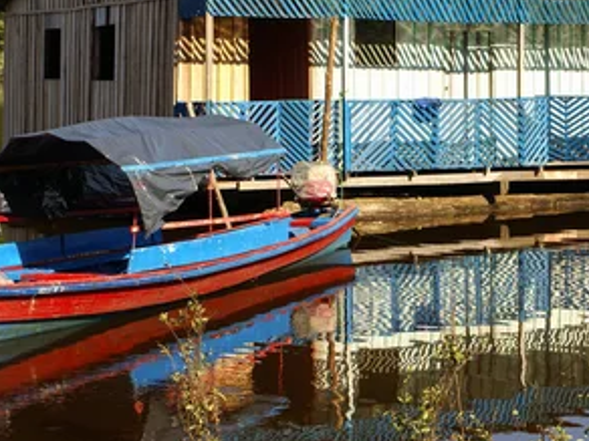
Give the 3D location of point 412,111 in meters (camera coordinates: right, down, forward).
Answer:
(1.77, -1.64, 22.17)

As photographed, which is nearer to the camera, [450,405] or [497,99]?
[450,405]

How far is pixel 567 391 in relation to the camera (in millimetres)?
12206

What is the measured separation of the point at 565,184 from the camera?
24.7 m

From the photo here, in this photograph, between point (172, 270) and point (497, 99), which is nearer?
point (172, 270)

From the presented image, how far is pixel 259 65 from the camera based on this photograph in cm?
2377

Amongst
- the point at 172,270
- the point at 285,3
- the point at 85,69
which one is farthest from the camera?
the point at 85,69

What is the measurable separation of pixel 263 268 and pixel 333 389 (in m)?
5.00

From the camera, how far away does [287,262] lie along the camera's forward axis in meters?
18.0

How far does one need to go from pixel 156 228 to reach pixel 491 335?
3737mm

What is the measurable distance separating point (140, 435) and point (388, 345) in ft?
12.3

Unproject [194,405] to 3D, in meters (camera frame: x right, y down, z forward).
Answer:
(-0.61, 1.14, 9.27)

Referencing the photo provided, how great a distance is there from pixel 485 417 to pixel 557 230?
11302mm

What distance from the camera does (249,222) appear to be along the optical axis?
61.1 feet

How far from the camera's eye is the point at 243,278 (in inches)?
672

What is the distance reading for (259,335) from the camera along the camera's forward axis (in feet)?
49.0

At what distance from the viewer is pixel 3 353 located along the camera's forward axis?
1404cm

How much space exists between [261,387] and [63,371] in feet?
6.20

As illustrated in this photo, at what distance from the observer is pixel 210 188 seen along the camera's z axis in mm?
16883

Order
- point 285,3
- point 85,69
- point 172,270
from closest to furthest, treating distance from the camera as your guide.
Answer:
point 172,270 < point 285,3 < point 85,69

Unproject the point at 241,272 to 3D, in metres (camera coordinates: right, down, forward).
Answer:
(-0.60, 0.59, 16.95)

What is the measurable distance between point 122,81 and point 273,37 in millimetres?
2467

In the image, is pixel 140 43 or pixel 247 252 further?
pixel 140 43
